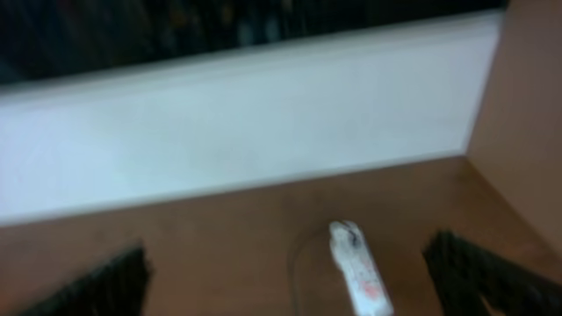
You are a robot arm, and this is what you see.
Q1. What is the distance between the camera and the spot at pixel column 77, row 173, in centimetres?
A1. 78.2 cm.

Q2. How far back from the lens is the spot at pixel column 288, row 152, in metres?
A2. 0.799 m.

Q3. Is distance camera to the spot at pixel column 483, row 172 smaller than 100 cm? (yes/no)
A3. Yes.

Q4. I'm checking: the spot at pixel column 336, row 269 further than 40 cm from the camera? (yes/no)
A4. Yes.

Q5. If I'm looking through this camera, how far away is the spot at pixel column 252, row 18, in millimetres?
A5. 600 mm.

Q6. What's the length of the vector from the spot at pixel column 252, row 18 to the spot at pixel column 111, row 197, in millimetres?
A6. 658 mm.

